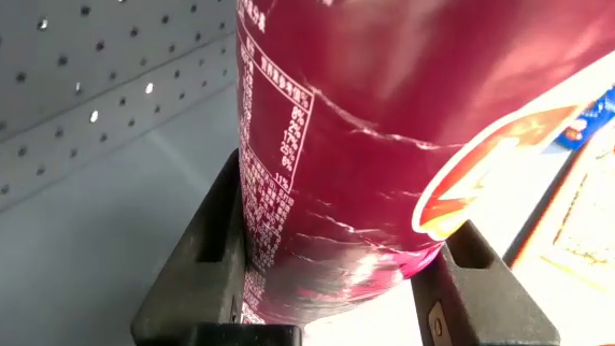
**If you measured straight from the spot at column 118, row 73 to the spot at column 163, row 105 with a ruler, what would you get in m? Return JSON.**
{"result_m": 0.053}

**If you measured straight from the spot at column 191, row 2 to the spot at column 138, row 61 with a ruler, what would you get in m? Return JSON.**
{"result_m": 0.059}

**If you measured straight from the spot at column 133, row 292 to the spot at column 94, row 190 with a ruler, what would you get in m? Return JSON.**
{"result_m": 0.090}

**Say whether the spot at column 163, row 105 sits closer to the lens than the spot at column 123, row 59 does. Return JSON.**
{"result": false}

